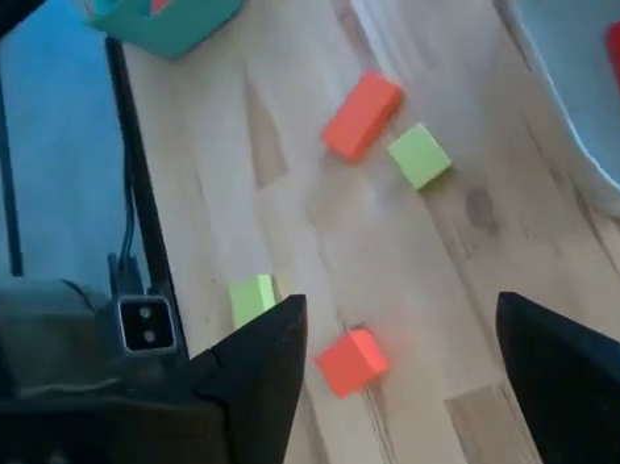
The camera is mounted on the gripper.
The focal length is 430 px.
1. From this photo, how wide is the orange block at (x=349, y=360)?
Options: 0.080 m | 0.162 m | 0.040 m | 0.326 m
0.040 m
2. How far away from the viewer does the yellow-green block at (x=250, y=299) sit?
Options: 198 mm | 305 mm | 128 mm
305 mm
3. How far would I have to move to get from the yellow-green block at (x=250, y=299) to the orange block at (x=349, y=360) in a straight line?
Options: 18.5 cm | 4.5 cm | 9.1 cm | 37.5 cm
9.1 cm
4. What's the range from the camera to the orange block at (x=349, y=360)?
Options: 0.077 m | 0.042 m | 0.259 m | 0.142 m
0.259 m
